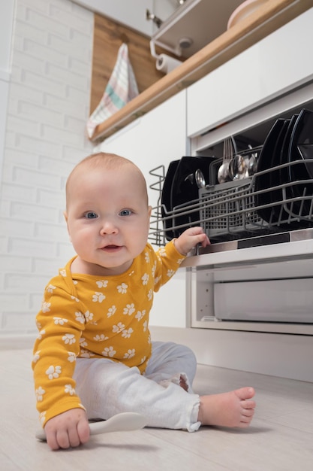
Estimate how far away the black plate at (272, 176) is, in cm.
77.7
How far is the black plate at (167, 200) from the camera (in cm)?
107.5
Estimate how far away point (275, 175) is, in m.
0.778
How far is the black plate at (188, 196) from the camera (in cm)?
104.7
